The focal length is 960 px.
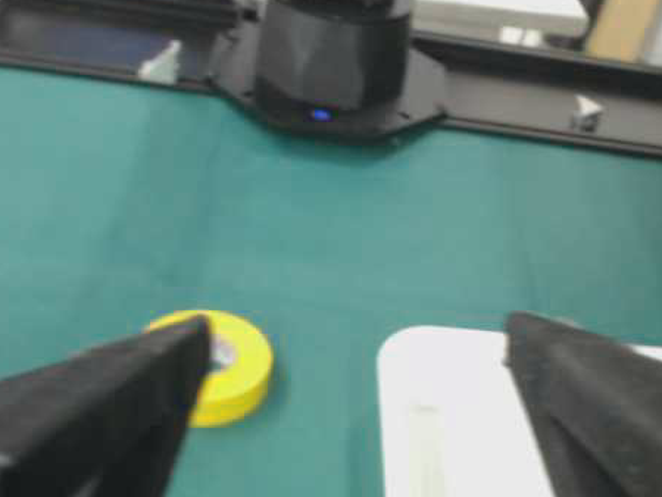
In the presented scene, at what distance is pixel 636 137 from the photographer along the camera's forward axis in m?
0.837

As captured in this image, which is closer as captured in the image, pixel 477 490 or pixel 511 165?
pixel 477 490

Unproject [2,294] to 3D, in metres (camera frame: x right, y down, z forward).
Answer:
(-0.189, 0.027, 0.558)

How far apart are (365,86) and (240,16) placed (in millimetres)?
189

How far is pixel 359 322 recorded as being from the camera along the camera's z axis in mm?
582

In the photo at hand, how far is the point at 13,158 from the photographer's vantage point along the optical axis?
67.5 cm

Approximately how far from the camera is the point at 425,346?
51.3cm

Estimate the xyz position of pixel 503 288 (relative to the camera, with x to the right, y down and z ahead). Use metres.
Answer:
(0.115, 0.027, 0.632)

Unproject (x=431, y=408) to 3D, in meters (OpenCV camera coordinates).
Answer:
(0.056, 0.088, 0.522)

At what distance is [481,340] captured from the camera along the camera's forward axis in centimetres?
51.4

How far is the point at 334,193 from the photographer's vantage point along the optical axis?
697 millimetres

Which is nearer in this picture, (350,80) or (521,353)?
(521,353)

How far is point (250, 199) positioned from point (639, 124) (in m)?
0.391

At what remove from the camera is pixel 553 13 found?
122.5 centimetres

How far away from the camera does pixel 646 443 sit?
0.314 ft

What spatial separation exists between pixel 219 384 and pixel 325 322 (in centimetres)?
10.6

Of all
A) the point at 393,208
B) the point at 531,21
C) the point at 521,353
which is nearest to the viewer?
the point at 521,353

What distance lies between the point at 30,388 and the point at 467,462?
413mm

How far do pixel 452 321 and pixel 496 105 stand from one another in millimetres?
314

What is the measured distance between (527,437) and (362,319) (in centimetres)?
12.7

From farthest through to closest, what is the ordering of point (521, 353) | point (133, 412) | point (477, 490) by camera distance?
point (477, 490) > point (521, 353) > point (133, 412)

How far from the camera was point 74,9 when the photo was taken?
0.888 m

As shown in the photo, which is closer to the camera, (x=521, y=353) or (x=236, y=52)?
(x=521, y=353)
